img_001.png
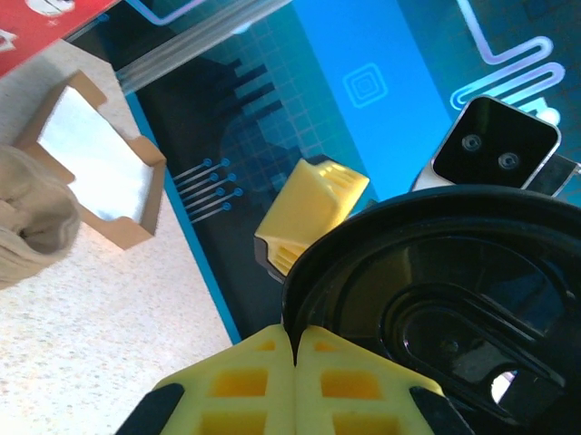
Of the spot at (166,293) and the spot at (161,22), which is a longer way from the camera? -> The spot at (161,22) sits farther back.
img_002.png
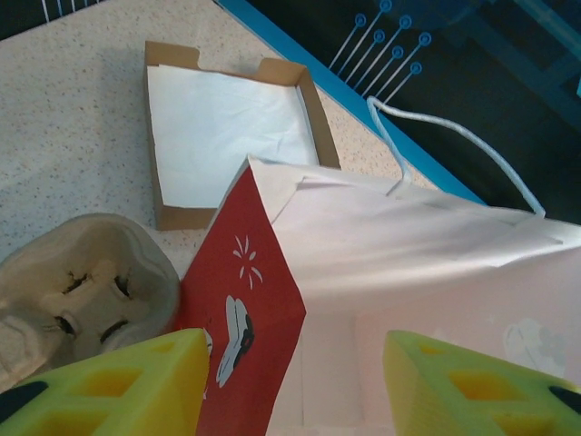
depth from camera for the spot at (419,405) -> Close to 69 millimeters.
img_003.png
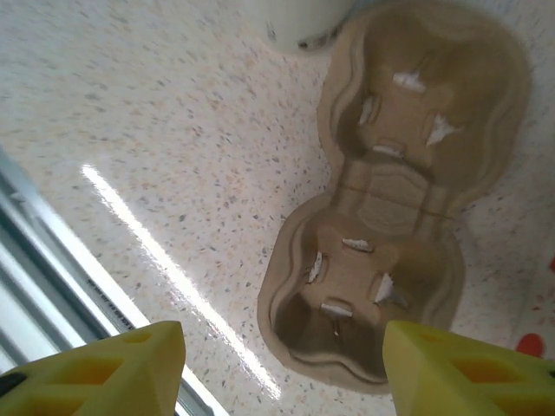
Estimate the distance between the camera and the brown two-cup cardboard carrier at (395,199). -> 180 millimeters.
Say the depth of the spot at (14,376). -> That's 64 millimeters.
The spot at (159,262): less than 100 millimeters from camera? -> No.
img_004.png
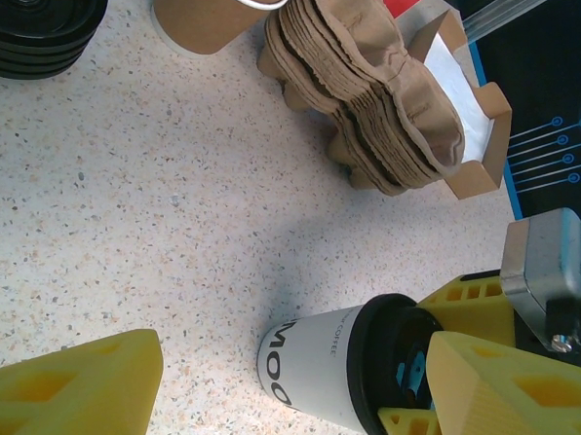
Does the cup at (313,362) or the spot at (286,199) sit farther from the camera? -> The spot at (286,199) is more distant.
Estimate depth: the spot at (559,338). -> It's about 126 millimeters away.
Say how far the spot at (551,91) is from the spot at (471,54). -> Somewhere around 165 millimeters.
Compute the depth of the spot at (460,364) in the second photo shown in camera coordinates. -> Looks like 71 millimeters.
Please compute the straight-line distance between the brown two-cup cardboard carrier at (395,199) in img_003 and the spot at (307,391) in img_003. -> roughly 143 millimeters
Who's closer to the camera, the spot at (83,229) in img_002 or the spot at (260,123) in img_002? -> The spot at (83,229) in img_002 is the nearer one.
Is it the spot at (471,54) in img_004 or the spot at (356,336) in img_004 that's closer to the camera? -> The spot at (356,336) in img_004 is nearer the lens.
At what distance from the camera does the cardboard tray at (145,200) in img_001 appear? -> 632 millimeters.
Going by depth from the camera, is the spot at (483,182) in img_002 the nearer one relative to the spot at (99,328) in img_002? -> No.
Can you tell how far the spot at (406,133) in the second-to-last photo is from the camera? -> Around 220 millimeters.
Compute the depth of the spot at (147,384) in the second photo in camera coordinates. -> Approximately 64 millimeters.
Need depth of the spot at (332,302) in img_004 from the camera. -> Estimated at 356 millimeters.
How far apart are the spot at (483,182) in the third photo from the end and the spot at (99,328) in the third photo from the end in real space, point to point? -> About 598 millimeters apart.
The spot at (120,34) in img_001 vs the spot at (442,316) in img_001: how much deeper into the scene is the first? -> Around 595 millimeters, I think.
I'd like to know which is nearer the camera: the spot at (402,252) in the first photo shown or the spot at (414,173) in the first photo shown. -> I'd say the spot at (402,252) in the first photo shown.
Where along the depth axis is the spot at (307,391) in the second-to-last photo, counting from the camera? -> Roughly 227 millimeters from the viewpoint.
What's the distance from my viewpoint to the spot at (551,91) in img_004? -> Roughly 703 millimeters.
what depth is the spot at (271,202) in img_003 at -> Roughly 223 millimeters from the viewpoint.
